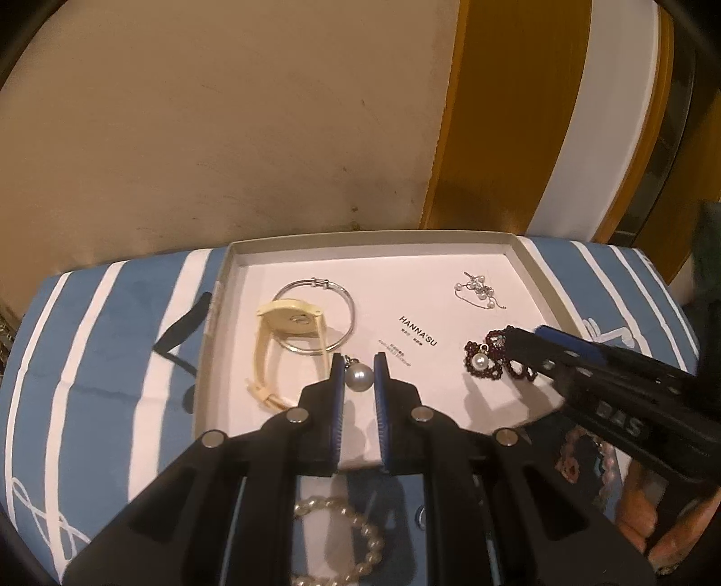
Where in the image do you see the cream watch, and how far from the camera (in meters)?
(288, 333), 0.205 meters

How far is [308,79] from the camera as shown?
0.627 ft

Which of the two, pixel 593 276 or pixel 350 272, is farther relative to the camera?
pixel 593 276

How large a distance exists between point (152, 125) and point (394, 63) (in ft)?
0.811

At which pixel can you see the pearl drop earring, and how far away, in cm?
(359, 375), 12.7 cm

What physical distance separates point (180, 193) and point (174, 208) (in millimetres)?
22

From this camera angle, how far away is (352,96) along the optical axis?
0.209 m

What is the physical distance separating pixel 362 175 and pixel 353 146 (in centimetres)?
3.6

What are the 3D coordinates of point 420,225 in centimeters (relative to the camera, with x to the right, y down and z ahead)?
(7.7, -8.6, 33.3)

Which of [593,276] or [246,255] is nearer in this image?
[246,255]

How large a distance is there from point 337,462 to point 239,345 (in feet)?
0.508

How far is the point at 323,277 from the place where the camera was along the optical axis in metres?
0.247

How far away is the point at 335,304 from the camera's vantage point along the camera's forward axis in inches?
8.97

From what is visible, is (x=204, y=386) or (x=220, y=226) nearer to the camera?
(x=204, y=386)

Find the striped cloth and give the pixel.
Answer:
(90, 360)

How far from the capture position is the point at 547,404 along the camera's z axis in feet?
0.563

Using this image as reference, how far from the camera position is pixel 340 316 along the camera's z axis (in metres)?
0.221

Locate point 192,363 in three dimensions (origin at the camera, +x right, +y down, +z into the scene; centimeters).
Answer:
(-12.9, 5.4, 18.2)

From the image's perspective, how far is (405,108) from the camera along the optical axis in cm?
22.2

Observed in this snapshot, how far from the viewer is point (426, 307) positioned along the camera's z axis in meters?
0.231
